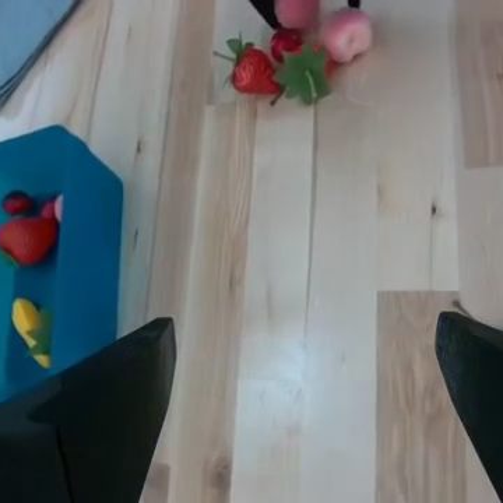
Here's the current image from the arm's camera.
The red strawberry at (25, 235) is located 31.4 cm from the end effector's fingertips.
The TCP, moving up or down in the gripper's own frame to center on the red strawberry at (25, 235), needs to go 5.0 cm down.
